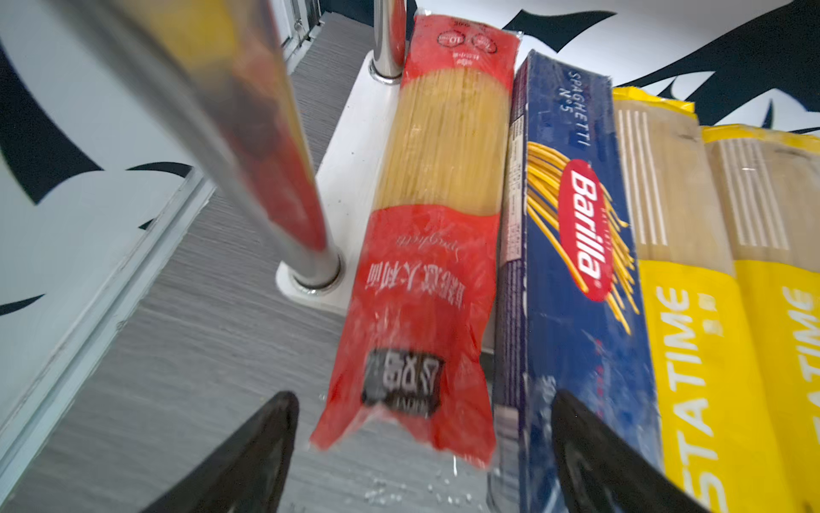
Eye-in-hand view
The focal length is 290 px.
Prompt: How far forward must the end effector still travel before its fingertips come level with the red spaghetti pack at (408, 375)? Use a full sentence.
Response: Counting only the direction the gripper points, the red spaghetti pack at (408, 375) is ahead of the jaw tips by 1.5 cm.

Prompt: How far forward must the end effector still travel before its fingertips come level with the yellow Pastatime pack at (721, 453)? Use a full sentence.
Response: Counting only the direction the gripper points, the yellow Pastatime pack at (721, 453) is ahead of the jaw tips by 1.6 cm.

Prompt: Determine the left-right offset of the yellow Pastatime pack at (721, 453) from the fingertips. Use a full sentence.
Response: The off-center distance of the yellow Pastatime pack at (721, 453) from the gripper centerline is 14.3 cm right.

